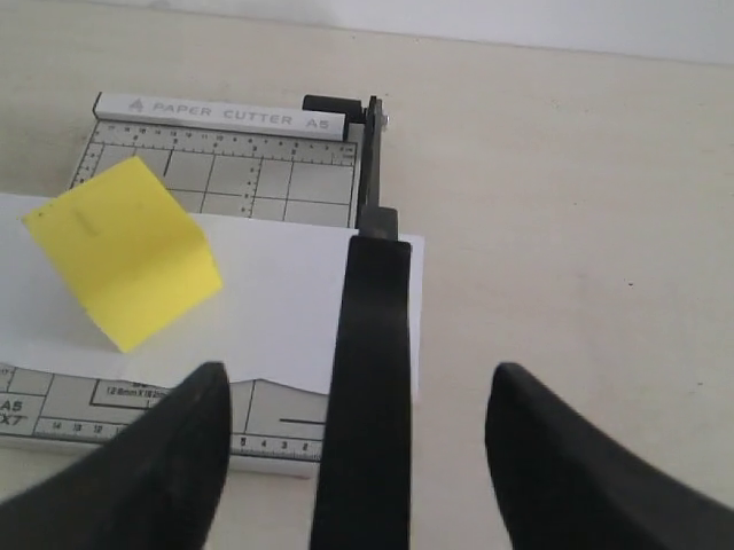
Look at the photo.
The point at (203, 342) or the point at (189, 180): which one is nearer the camera? -> The point at (203, 342)
Estimate how far the point at (203, 342) lies from the point at (284, 180) in the physical scene. Give it in cm. -> 11.4 centimeters
Is the distance from the camera to the point at (579, 386) greater than the distance to the point at (127, 448)? -> Yes
